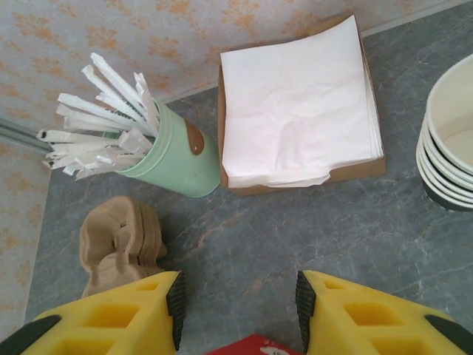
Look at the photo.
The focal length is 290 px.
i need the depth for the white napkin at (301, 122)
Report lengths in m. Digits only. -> 0.38
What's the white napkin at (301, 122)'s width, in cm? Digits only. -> 20
